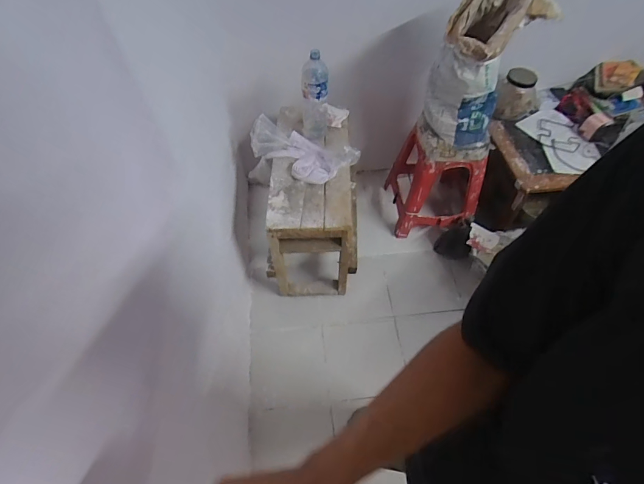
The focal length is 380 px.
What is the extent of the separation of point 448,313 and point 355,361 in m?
0.412

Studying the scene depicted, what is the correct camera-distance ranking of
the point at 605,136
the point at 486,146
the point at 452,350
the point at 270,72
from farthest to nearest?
1. the point at 605,136
2. the point at 486,146
3. the point at 270,72
4. the point at 452,350

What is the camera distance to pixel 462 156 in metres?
1.340

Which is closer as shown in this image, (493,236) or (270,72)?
(270,72)

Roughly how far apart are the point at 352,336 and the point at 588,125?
1247 millimetres

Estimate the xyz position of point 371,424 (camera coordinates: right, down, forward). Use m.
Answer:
(0.056, 0.207, 0.427)

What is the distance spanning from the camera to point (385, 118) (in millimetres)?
1399

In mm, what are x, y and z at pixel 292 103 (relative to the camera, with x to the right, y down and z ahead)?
(-96, -448, 1217)

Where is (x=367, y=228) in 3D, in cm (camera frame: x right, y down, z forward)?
(19.3, -5.7, 157.8)

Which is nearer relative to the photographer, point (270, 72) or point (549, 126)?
point (270, 72)

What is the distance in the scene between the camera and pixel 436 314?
4.852 feet

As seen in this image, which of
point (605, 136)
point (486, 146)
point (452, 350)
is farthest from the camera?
point (605, 136)

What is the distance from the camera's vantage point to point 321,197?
1181mm

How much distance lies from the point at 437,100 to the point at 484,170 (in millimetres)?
345

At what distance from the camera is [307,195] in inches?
46.91

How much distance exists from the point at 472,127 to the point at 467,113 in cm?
7.5

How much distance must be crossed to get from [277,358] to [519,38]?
133.6 cm

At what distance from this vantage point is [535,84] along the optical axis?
1.448 meters

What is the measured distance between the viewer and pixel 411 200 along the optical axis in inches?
62.13

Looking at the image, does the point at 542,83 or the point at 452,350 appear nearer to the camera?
the point at 452,350

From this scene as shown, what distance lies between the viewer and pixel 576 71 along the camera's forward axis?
58.89 inches

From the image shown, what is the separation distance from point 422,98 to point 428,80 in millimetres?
117

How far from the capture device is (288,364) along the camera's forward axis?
4.740ft
